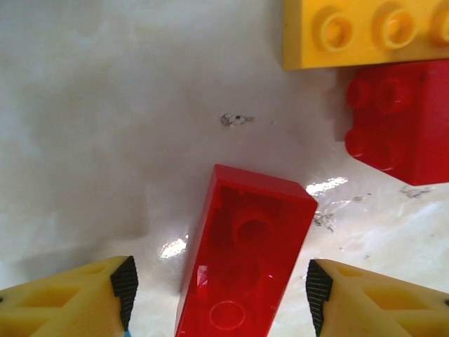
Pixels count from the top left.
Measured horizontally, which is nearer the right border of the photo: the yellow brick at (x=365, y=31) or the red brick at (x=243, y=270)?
the yellow brick

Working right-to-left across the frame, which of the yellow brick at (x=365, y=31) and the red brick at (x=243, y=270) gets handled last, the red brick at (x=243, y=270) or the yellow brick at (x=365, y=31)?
the red brick

